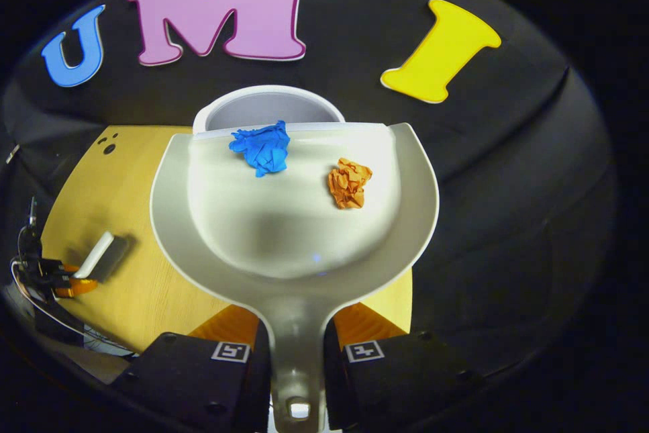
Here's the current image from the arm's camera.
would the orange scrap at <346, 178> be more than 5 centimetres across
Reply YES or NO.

NO

